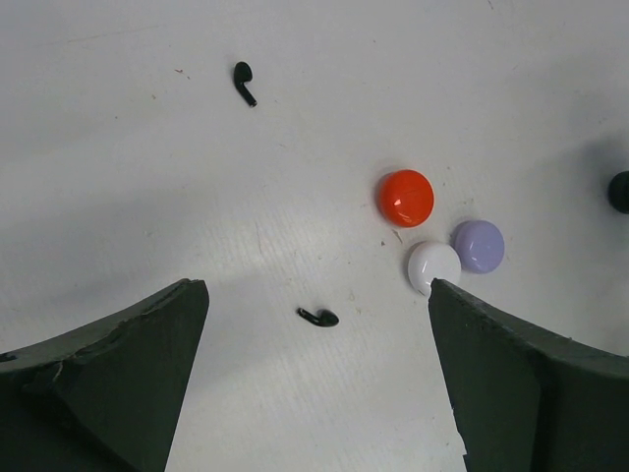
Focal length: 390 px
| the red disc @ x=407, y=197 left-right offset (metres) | right: 0.07 |
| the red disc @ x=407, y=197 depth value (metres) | 0.32 |
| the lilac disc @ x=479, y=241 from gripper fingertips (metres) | 0.24 |
